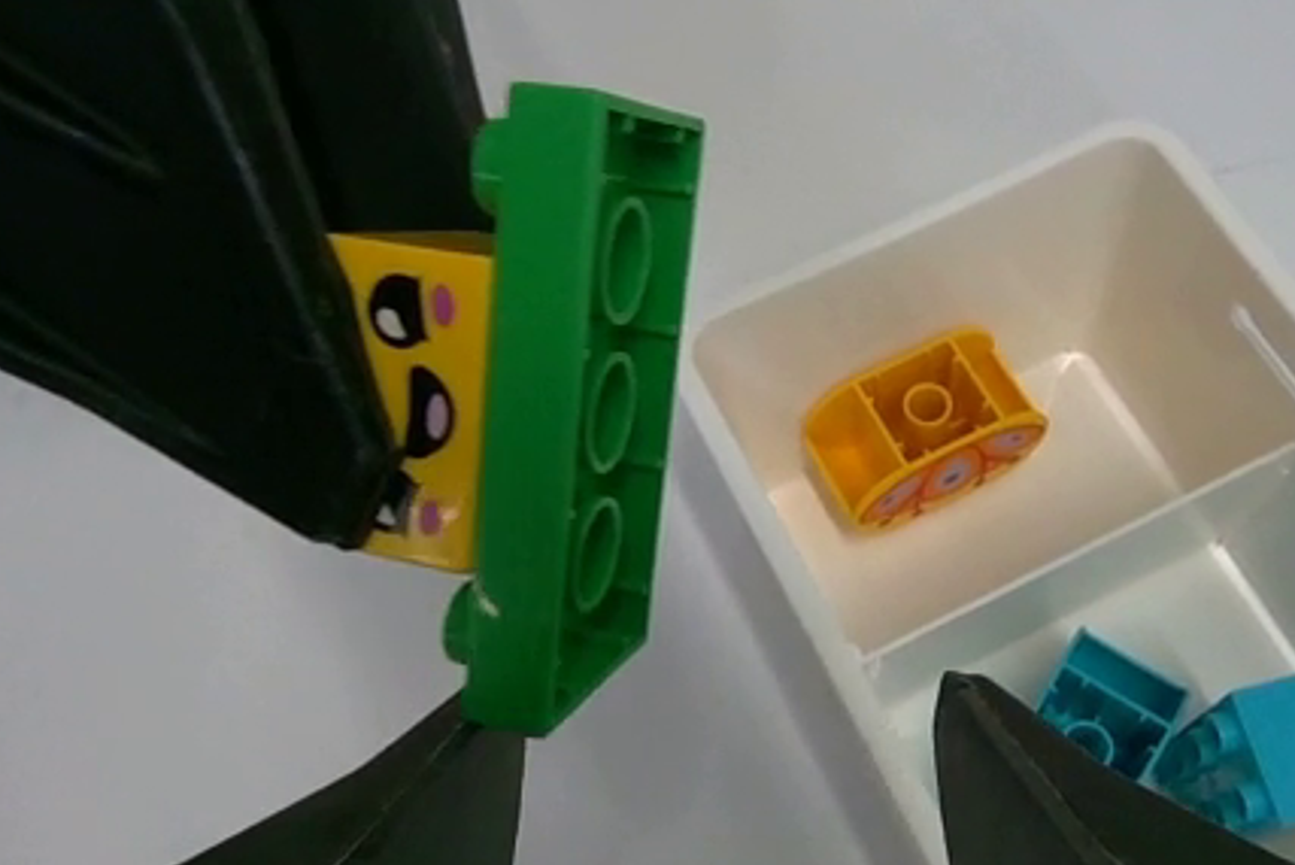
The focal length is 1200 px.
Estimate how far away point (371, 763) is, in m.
0.11
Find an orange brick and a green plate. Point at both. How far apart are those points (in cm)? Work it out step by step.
Orange brick: at (929, 432), depth ≈ 32.8 cm
Green plate: at (571, 417), depth ≈ 11.0 cm
Offset in the image plane ≈ 6.8 cm
Depth offset = 32.8 − 11.0 = 21.8 cm
Total distance = √(offset in the image plane² + depth offset²) = √(6.8² + 21.8²) = 22.8 cm
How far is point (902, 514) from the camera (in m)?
0.35
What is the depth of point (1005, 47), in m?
0.43
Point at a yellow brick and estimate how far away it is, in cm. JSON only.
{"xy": [426, 417], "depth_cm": 11.4}
